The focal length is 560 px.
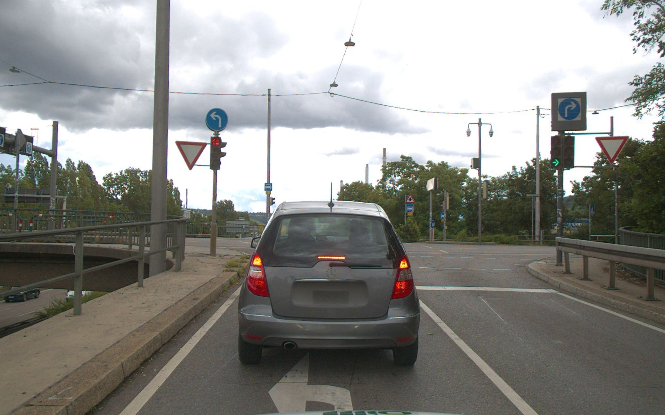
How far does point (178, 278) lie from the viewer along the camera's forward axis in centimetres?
1031

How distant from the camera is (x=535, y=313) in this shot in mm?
8404

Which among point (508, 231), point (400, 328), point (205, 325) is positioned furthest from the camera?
point (508, 231)

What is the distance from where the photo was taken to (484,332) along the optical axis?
711 centimetres

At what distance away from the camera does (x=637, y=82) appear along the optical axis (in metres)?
19.5

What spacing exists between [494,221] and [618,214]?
3468cm

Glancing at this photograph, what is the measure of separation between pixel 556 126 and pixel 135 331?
13064 mm

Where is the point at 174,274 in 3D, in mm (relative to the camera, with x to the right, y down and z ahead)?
(-3227, 1325, 10999)

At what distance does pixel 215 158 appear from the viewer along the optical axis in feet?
49.4

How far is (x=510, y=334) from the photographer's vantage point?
699cm

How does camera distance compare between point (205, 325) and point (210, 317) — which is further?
point (210, 317)

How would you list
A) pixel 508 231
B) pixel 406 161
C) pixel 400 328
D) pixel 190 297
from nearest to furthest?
pixel 400 328 → pixel 190 297 → pixel 508 231 → pixel 406 161

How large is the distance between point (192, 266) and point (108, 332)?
6742 mm

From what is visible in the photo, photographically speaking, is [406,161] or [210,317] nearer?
[210,317]

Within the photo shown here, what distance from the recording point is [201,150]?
15.1 m

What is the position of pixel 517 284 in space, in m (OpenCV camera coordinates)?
(3.88, 1.65, 12.10)

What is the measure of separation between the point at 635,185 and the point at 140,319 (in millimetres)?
14384

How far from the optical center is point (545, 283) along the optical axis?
40.2 ft

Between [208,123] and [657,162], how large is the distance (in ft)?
39.1

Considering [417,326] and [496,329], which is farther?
[496,329]

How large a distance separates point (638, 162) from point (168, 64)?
1373 centimetres

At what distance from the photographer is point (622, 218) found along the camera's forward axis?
51.9 feet

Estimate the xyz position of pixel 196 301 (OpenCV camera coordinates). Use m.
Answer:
(-1.97, 1.30, 7.79)
